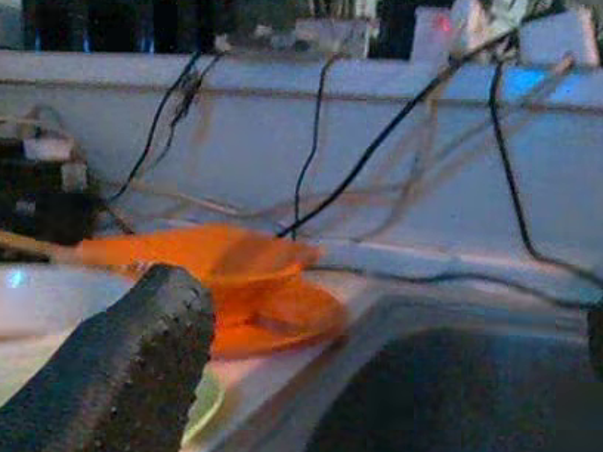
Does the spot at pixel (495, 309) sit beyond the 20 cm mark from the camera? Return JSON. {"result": true}
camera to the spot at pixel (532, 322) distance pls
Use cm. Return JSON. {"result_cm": 52.2}
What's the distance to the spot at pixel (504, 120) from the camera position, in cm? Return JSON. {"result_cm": 56.2}
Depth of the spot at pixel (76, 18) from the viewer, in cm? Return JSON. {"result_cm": 80.5}
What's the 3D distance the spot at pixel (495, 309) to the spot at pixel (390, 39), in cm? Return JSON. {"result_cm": 32.1}
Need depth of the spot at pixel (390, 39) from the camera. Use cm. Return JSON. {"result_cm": 66.3}
